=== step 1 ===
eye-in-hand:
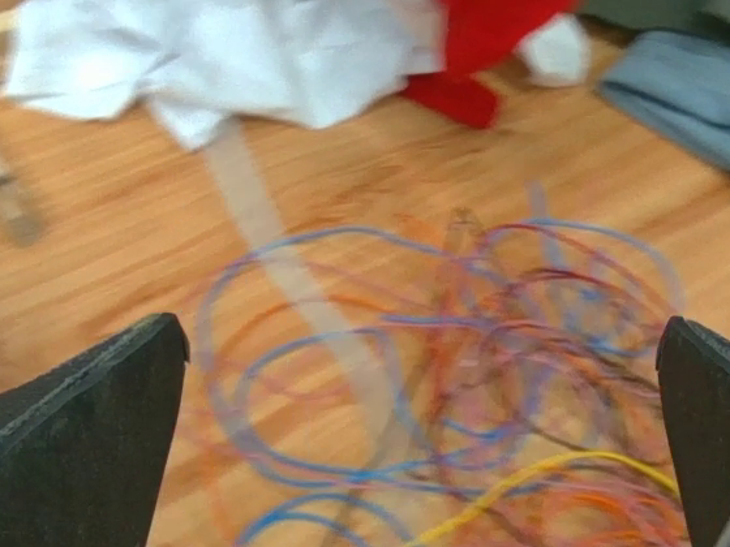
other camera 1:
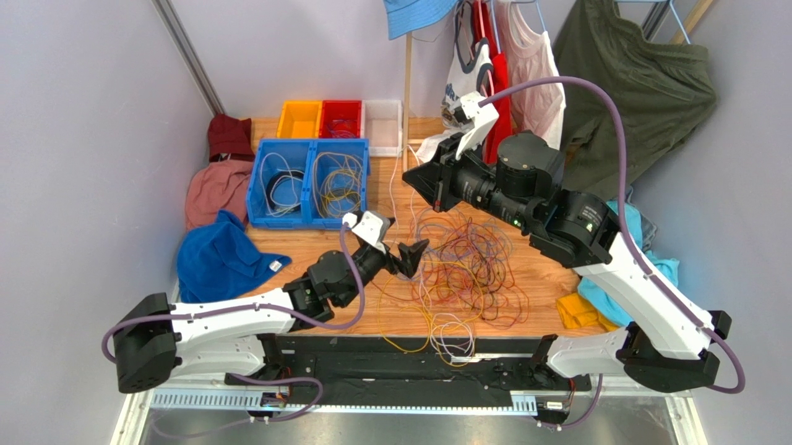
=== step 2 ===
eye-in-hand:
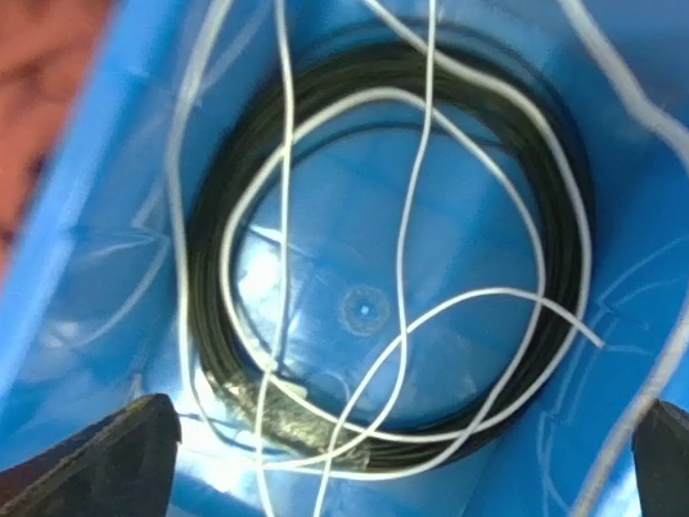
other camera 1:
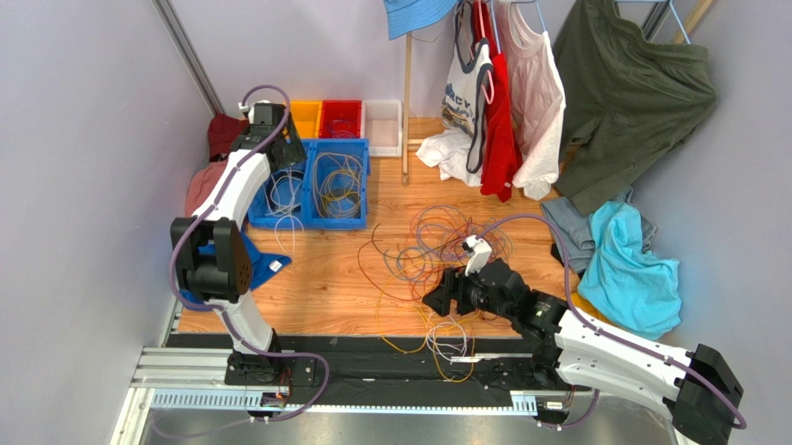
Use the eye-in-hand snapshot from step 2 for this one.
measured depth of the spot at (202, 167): 268 mm
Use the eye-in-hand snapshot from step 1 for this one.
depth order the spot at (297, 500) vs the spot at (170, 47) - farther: the spot at (170, 47)
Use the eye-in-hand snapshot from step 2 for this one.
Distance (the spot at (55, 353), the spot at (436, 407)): 135 mm
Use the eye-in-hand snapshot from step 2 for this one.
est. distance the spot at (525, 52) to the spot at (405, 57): 40 mm
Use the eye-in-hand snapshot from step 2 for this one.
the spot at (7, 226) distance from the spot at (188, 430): 100 mm
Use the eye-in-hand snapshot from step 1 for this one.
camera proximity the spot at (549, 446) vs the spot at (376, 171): the spot at (549, 446)
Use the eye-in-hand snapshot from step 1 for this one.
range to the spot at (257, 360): 425 mm
